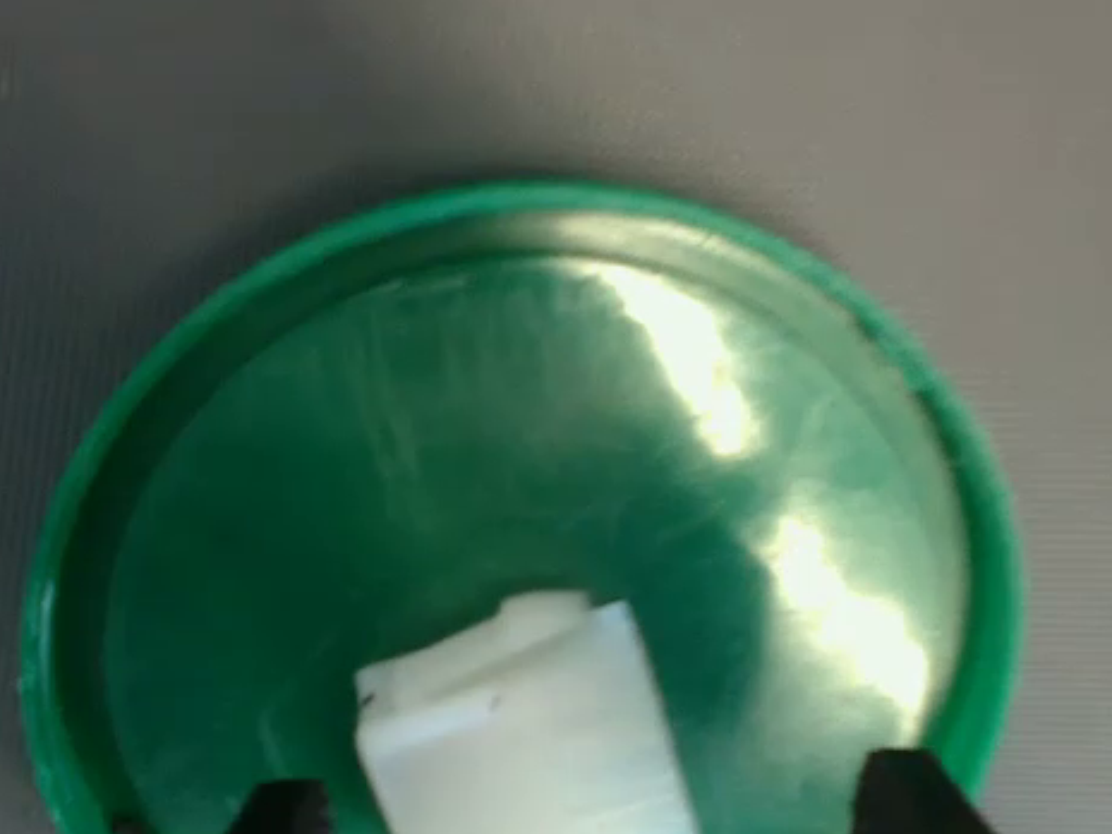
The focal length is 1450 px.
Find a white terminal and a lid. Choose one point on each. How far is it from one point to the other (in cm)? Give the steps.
White terminal: at (528, 777), depth: about 12.6 cm
Lid: at (401, 454), depth: about 12.4 cm
Offset across the image: about 3.0 cm
Depth offset = 12.6 - 12.4 = 0.2 cm
Total distance = sqrt(offset across the image^2 + depth offset^2) = sqrt(3.0^2 + 0.2^2) = 3.0 cm
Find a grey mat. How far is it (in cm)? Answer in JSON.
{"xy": [1098, 118], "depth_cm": 12.2}
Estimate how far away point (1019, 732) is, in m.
0.145
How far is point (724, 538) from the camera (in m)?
0.129
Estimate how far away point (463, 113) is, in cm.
11.7
